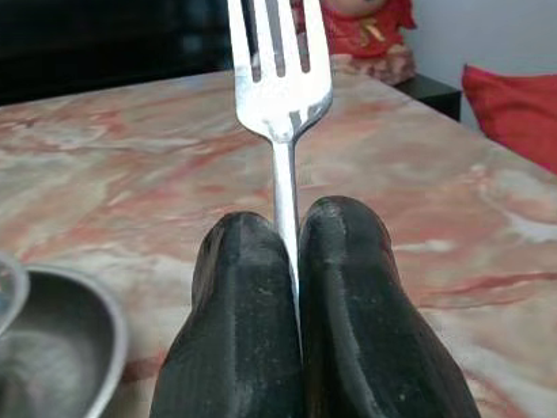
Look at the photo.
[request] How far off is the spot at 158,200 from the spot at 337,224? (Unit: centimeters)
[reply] 41 cm
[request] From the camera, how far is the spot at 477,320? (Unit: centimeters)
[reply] 29 cm
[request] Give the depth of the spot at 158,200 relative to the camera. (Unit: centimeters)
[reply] 48 cm
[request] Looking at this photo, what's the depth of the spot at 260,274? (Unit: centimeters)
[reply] 8 cm
